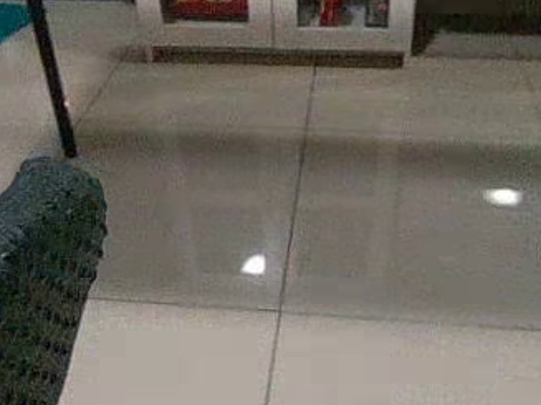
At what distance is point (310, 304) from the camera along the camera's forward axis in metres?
1.130

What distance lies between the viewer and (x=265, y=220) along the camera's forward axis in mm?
1286

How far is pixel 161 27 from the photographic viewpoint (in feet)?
5.563

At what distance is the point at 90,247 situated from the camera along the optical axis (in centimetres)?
9.9

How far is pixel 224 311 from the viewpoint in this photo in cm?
112.7

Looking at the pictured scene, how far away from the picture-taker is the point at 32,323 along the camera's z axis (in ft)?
0.258

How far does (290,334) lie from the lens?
1.086 meters

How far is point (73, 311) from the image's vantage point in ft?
0.308
